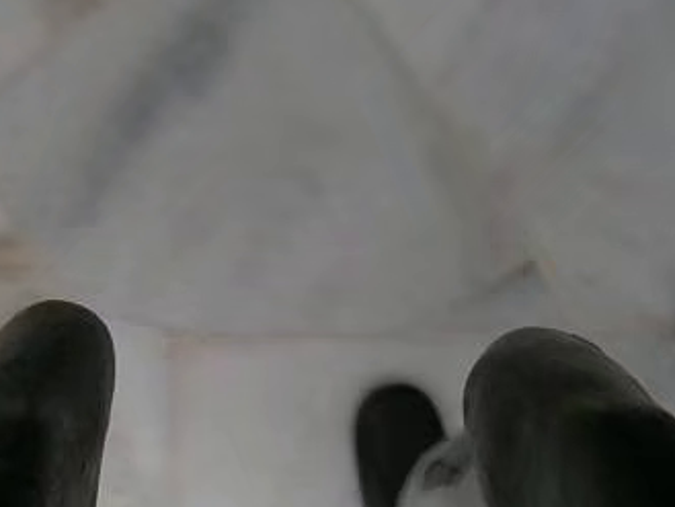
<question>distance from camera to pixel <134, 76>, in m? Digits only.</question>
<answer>0.622</answer>
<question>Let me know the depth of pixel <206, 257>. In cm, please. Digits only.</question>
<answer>62.0</answer>
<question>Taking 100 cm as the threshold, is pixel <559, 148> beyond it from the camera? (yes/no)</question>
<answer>no</answer>
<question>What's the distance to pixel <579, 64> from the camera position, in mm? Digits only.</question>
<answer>642</answer>
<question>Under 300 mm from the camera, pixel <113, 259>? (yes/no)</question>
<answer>no</answer>
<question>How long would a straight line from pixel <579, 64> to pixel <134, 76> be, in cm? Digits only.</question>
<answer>32.6</answer>
